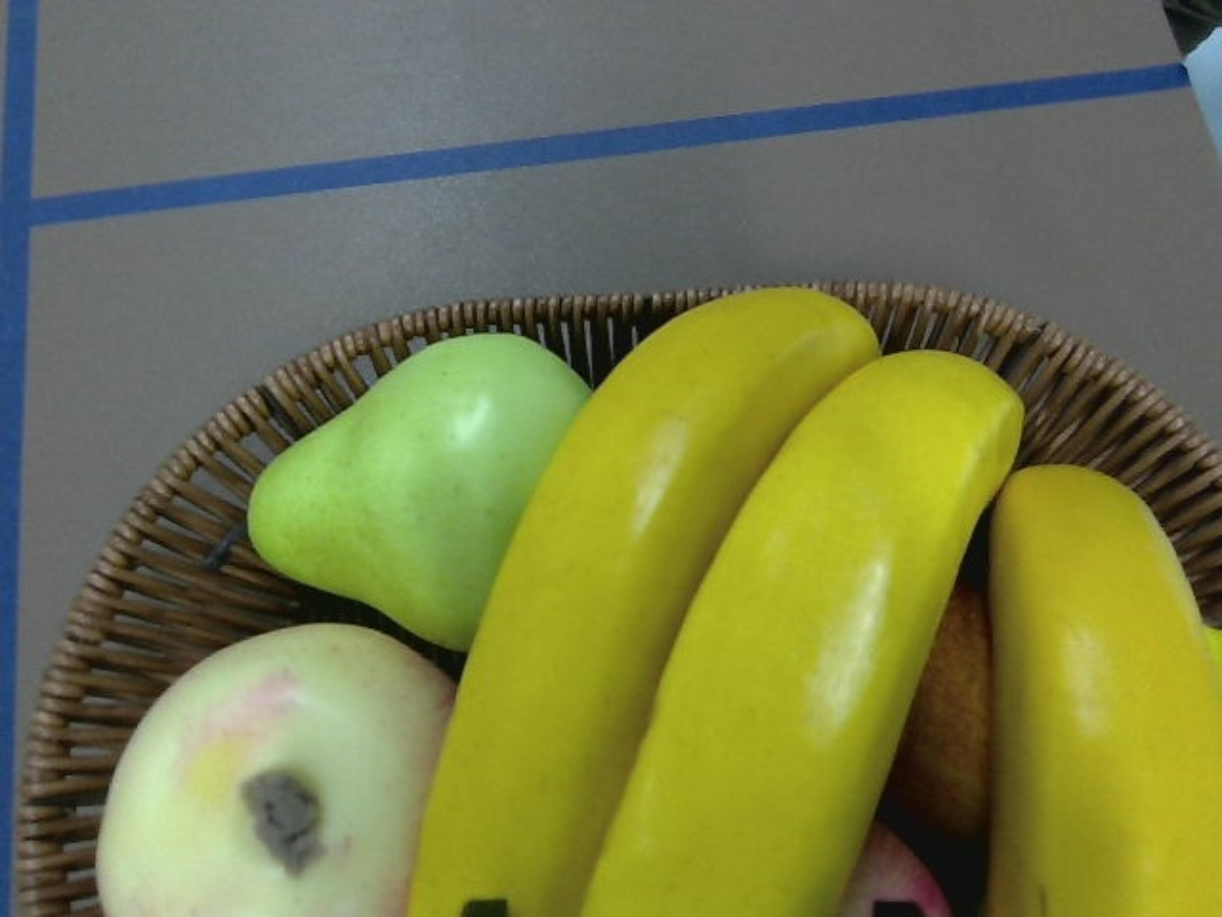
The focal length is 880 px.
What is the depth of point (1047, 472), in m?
0.184
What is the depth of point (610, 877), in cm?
14.0
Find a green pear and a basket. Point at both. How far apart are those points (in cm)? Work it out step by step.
Green pear: pixel (388, 511), depth ~ 18.4 cm
Basket: pixel (176, 591), depth ~ 22.6 cm
Offset across the image ~ 6.9 cm
Depth offset = 22.6 - 18.4 = 4.2 cm
Straight-line distance = sqrt(offset across the image**2 + depth offset**2) = sqrt(6.9**2 + 4.2**2) = 8.1 cm
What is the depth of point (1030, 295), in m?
0.286
